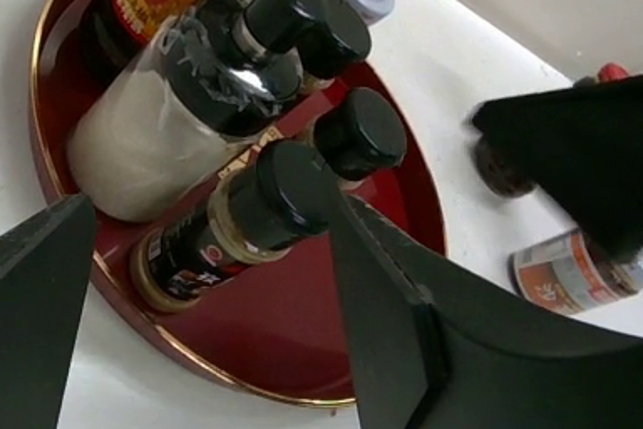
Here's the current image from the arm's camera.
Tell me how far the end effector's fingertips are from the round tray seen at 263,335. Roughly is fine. 207 mm
